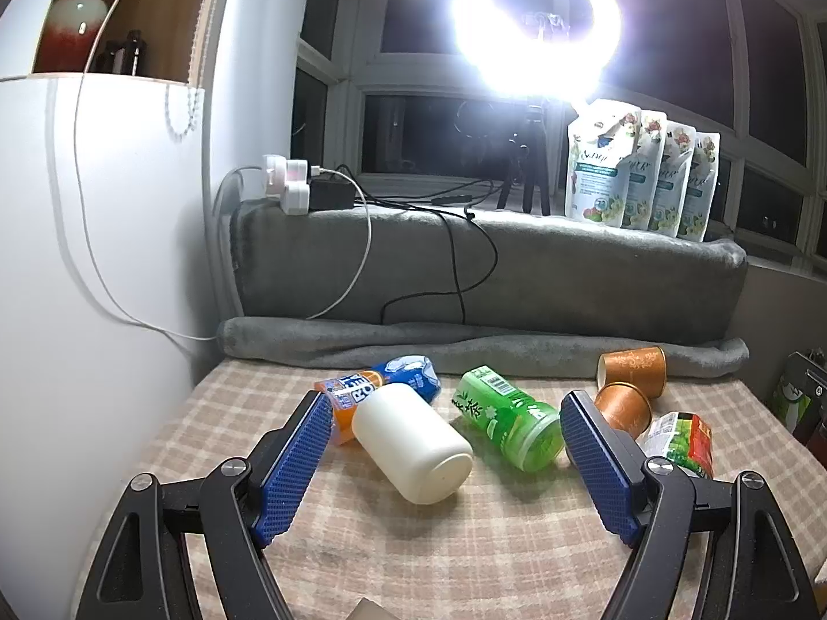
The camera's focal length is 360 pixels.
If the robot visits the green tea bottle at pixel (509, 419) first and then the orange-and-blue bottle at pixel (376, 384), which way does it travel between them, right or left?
Left
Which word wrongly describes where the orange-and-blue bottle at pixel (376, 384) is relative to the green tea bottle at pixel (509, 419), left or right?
Right
